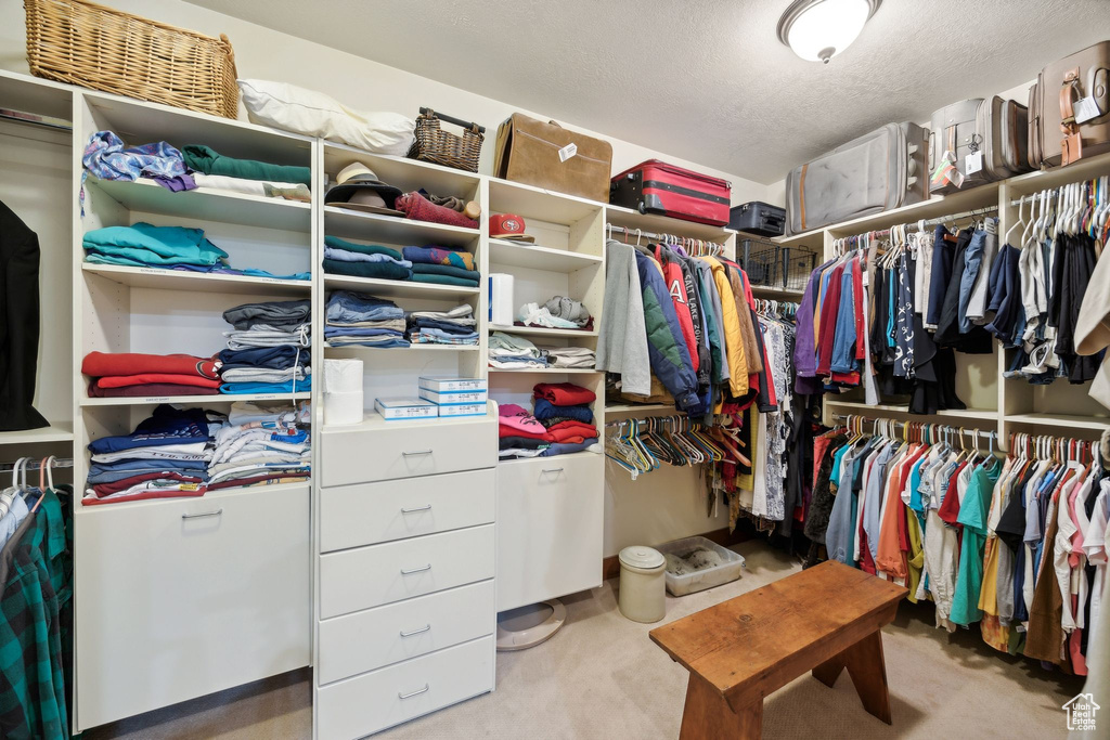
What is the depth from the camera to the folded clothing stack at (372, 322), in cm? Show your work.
Edge pixels: (325, 319), (406, 320)
Physical size parallel to the image plane ≈ 31.6 cm
Size in pixels = √((406 − 325)² + (320 − 319)²) = 81 px
Focal length ≈ 440 px
Depth = focal length × physical size ÷ size in pixels = 440 × 31.6 ÷ 81 = 171.7 cm
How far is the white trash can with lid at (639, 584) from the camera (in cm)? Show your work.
Edge pixels: (641, 545), (641, 623)
Physical size parallel to the image plane ≈ 38.1 cm
Size in pixels = 623 − 545 = 78 px
Depth = focal length × physical size ÷ size in pixels = 440 × 38.1 ÷ 78 = 214.9 cm
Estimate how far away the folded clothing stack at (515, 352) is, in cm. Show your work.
Edge pixels: (488, 359), (546, 359)
Physical size parallel to the image plane ≈ 27.0 cm
Size in pixels = 546 − 488 = 58 px
Depth = focal length × physical size ÷ size in pixels = 440 × 27.0 ÷ 58 = 204.8 cm
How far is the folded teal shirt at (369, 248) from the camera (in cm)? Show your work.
Edge pixels: (324, 240), (403, 256)
Physical size parallel to the image plane ≈ 31.1 cm
Size in pixels = √((403 − 324)² + (256 − 240)²) = 81 px
Depth = focal length × physical size ÷ size in pixels = 440 × 31.1 ÷ 81 = 168.9 cm
